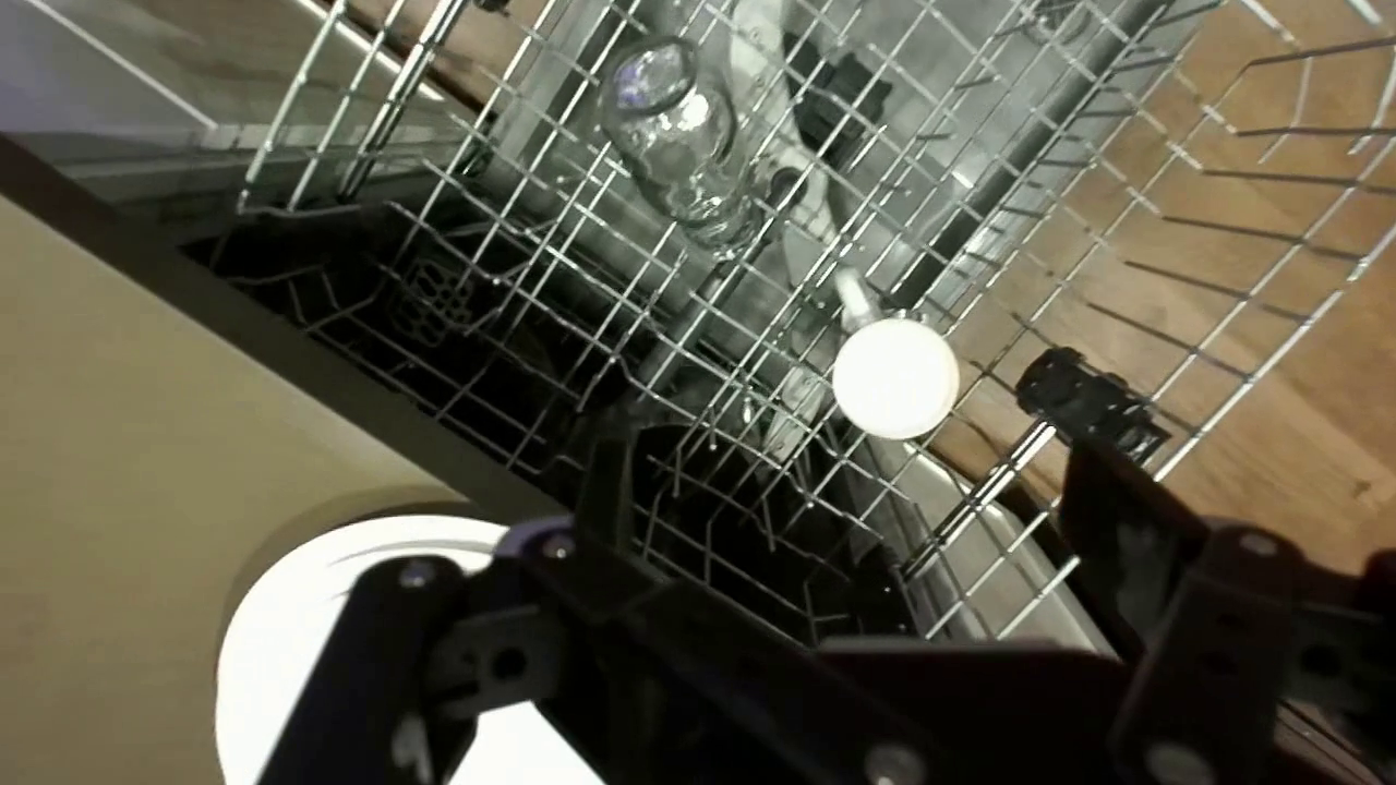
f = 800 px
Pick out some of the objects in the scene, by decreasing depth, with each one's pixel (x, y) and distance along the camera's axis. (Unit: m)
1. metal dish rack: [438, 206]; 0.606 m
2. white cup: [893, 376]; 0.526 m
3. clear glass: [670, 117]; 0.438 m
4. white plate: [273, 641]; 0.320 m

